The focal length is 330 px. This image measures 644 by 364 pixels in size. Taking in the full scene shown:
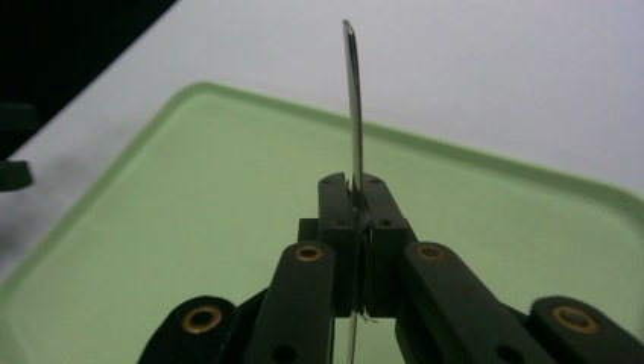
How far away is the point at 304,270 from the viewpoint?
0.067 m

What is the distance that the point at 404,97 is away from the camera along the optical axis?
0.244 meters

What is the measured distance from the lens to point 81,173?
0.338m

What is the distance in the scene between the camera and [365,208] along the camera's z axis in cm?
9.3

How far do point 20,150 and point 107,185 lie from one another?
0.196 meters

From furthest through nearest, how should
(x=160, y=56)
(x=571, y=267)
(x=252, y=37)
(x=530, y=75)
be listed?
(x=160, y=56) → (x=252, y=37) → (x=530, y=75) → (x=571, y=267)

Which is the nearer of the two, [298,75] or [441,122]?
[441,122]

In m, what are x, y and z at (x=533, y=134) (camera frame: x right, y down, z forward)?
(0.128, -0.029, 0.196)

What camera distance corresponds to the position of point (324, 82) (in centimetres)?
28.2

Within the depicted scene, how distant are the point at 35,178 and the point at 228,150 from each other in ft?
0.826

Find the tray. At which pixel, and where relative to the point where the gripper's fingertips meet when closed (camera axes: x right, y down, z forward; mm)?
[189, 228], offset (-108, 26, 134)

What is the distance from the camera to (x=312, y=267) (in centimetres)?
6.8

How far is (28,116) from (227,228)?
227 mm

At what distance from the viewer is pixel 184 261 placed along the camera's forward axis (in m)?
0.232

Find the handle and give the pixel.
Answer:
(353,99)

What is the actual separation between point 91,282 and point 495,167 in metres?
0.295

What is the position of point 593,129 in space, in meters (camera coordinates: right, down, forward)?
(0.155, -0.030, 0.186)

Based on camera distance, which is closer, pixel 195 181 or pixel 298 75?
pixel 195 181

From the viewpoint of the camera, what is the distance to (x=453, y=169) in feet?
0.648
